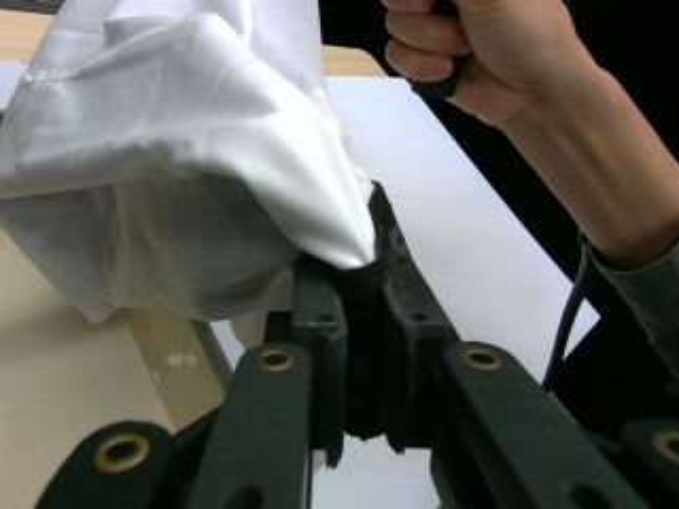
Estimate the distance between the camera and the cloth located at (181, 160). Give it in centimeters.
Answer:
9.2 cm
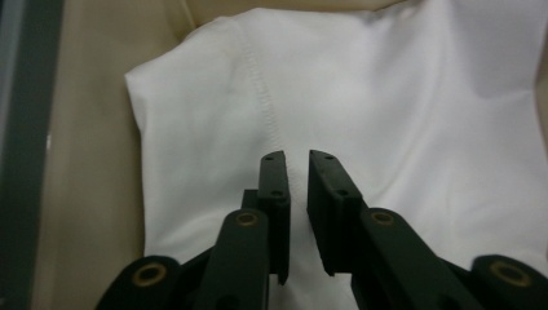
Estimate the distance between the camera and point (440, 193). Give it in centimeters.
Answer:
14.4 cm
